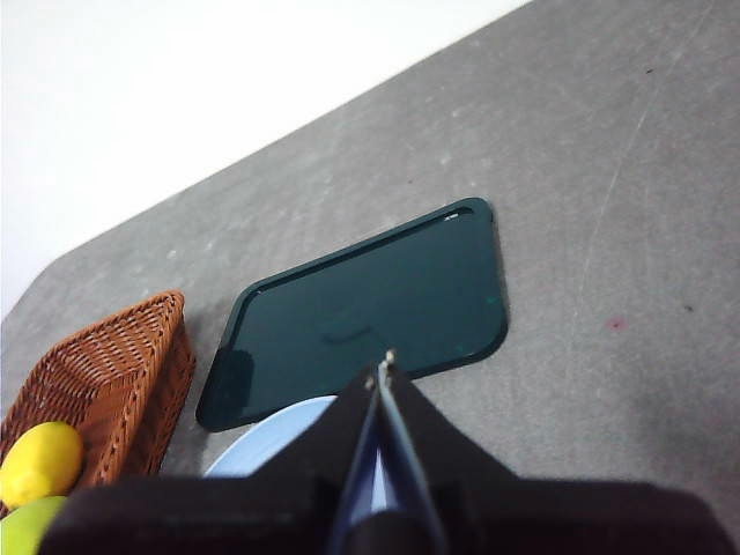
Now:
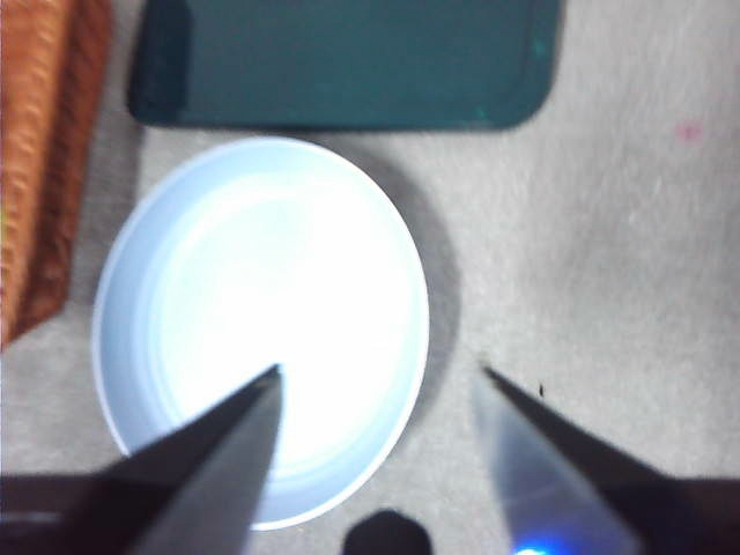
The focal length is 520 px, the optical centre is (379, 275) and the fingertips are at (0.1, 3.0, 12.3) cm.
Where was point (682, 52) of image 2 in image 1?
[591, 280]
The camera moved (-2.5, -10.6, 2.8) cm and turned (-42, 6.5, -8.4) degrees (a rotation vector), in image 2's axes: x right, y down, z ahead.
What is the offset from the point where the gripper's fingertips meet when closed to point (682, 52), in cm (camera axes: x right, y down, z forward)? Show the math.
Same point in image 1: (591, 280)
Lens distortion: small
With the camera's turn undone = (591, 280) rotated by (42, -6.5, 8.4) degrees = (603, -130)
Parallax in y = -130 - 52 = -182 px
Pixels from centre = -130 - 275 = -405 px
Depth = (focal length · move down - pixels from centre · move ahead) / parallax = (520 · (-10.6) - (-405) · 2.8) / (-182) = (-5512 - (-1134)) / (-182) = -4378 / (-182) = 24.1 cm
Right of the camera = (x - centre x) · depth / focal length = (682 - 379) · 24.1 / 520 = 14.0 cm
Down from the camera = (y - centre y) · depth / focal length = (52 - 275) · 24.1 / 520 = -10.3 cm
Offset = (right, down, depth) - fingertips = (14.0, -10.3, 24.1) - (0.1, 3.0, 12.3) = (13.9, -13.3, 11.8) cm
Between the fingers? no
